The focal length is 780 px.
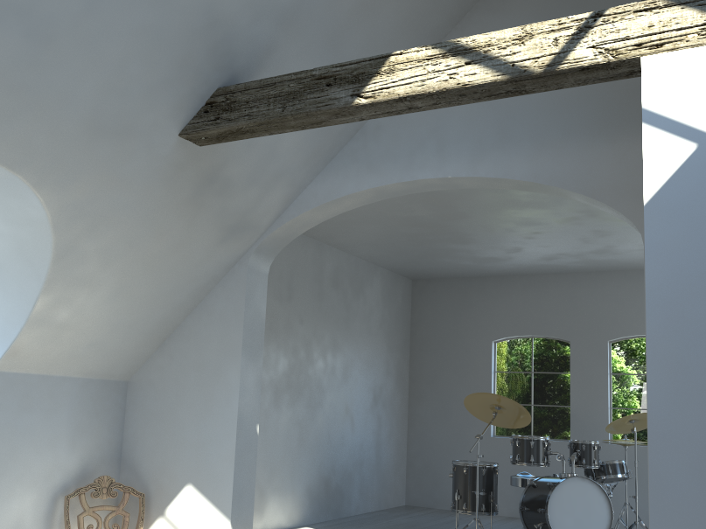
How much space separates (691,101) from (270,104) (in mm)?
1952

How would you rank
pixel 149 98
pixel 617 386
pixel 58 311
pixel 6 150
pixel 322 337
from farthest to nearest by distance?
pixel 617 386, pixel 322 337, pixel 58 311, pixel 149 98, pixel 6 150

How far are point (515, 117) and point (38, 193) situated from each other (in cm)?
272

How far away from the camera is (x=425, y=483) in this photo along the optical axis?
9.85m

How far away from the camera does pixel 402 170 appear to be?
4942 mm

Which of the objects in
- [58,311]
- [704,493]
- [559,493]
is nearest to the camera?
[704,493]

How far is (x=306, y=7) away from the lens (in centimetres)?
408

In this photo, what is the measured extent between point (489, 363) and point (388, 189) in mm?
5218

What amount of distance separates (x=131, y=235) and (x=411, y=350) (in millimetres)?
6238

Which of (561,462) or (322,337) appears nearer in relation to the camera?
(322,337)

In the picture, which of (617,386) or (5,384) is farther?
(617,386)

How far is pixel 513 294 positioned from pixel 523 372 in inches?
38.7

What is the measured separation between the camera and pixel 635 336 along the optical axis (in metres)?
9.09

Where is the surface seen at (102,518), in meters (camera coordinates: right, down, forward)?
(-1.77, 1.80, 5.40)

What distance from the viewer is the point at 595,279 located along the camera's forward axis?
935 cm

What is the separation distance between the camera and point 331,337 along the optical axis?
27.7 ft

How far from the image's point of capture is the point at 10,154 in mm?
3625

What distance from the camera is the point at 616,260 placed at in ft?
28.4

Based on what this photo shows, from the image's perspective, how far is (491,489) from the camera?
724cm

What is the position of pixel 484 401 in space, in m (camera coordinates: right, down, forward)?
(1.19, 1.25, 7.08)

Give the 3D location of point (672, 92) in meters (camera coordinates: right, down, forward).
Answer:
(1.21, -0.65, 3.01)

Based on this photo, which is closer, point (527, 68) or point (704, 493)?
point (704, 493)

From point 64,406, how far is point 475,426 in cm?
582
